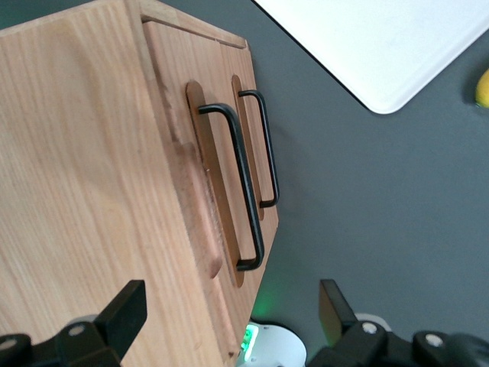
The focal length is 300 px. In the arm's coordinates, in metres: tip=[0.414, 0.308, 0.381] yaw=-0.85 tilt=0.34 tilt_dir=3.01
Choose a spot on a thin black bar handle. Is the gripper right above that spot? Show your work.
Thin black bar handle: at (244, 183)
Going straight down, the gripper lands at: (301, 137)
Gap right in the image ~ -0.026 m
Gap up in the image ~ 0.011 m (measured in the arm's xy plane; from this camera angle, the point appears below the landing spot)
Image right, in the arm's axes = (cos(yaw), sin(yaw)) = (cos(-0.85), sin(-0.85)) = (0.660, -0.751)
Image up, in the arm's axes = (-sin(yaw), cos(yaw)) = (0.751, 0.660)
Move = gap right * image right + gap up * image up = -0.026 * (0.660, -0.751) + 0.011 * (0.751, 0.660) = (-0.009, 0.027) m
New position = tip + move = (0.414, 0.308) + (-0.009, 0.027) = (0.405, 0.335) m
Distance to move = sqrt((-0.009)**2 + 0.027**2) = 0.028 m
Lined up (within 0.02 m)? 0.028 >= 0.02, so no
